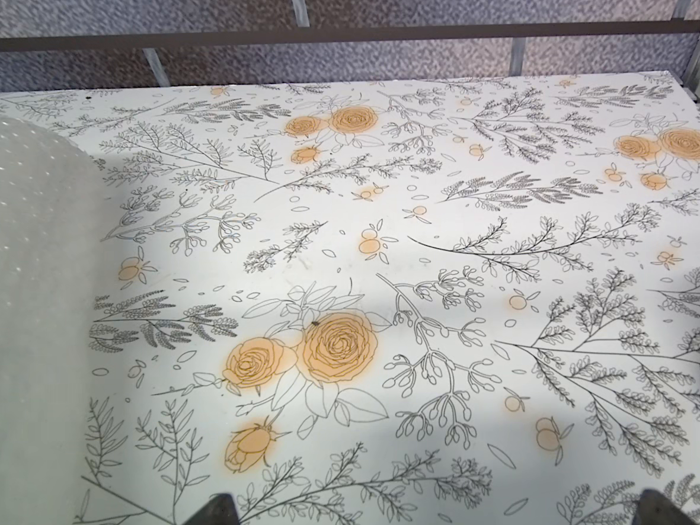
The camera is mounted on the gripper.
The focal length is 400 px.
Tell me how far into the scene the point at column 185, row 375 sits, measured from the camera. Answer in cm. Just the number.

20.7

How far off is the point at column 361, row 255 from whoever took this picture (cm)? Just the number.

24.1

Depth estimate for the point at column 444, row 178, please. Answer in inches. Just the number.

10.9

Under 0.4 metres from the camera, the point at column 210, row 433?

Yep

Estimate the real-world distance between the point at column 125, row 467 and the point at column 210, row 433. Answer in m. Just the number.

0.033

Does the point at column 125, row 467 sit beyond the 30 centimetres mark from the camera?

Nope

